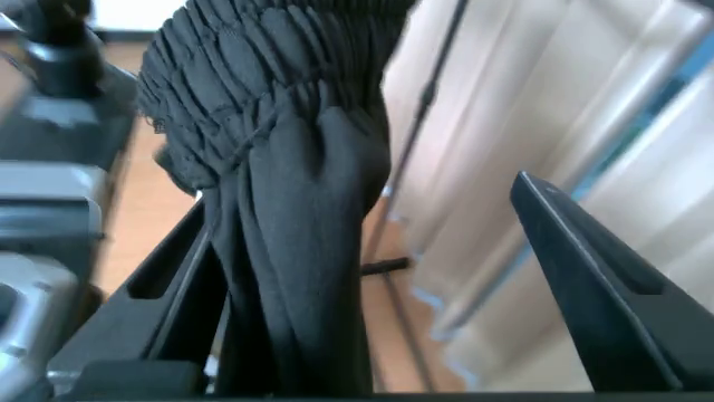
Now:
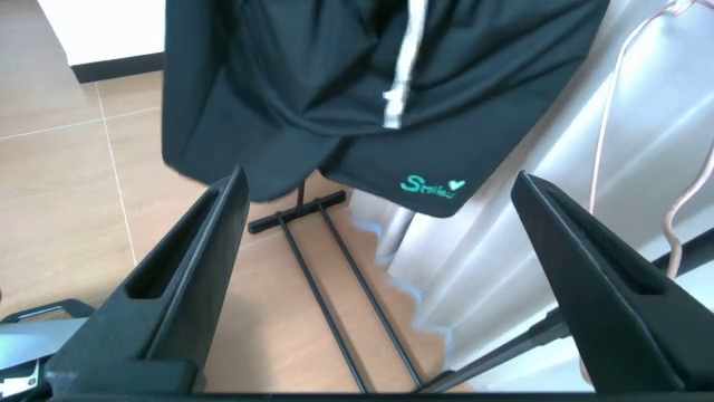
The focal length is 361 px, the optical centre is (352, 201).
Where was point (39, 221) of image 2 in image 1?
[133, 235]
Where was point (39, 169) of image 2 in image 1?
[142, 189]
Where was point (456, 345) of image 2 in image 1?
out of view
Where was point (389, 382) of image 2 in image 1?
out of view
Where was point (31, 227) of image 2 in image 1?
[126, 239]
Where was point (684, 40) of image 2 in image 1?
out of view
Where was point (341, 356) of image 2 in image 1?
out of view
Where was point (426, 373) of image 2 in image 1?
out of view
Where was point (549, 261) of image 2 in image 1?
on the gripper
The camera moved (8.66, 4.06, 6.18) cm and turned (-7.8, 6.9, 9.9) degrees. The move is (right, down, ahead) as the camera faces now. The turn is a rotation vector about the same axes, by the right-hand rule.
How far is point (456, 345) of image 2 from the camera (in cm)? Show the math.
In image 1: out of view, so can't triangulate
Estimated depth ~ 114.9 cm
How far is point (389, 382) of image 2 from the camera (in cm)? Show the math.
In image 1: out of view, so can't triangulate
Estimated depth ~ 110.1 cm
